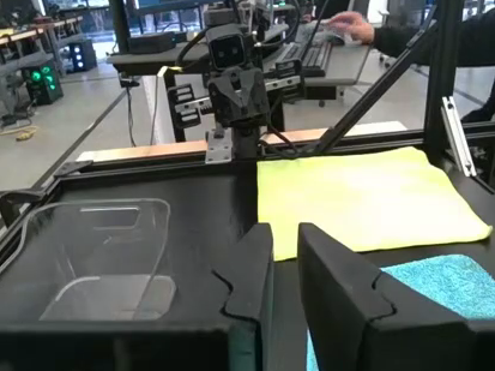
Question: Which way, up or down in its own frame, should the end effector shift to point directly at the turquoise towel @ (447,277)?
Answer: down

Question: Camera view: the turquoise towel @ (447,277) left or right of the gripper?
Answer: right

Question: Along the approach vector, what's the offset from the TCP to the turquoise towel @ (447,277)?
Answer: 273 mm

